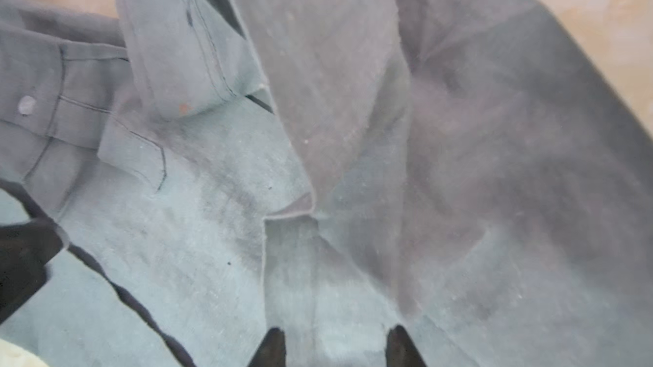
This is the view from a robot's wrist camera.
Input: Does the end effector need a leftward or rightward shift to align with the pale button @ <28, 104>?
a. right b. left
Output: b.
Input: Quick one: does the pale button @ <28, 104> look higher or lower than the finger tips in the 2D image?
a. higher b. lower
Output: a.
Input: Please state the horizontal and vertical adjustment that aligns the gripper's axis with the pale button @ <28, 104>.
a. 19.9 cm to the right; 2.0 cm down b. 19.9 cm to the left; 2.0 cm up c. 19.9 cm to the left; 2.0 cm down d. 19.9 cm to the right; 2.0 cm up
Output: b.
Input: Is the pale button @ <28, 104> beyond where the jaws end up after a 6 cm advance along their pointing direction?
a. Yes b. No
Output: a.
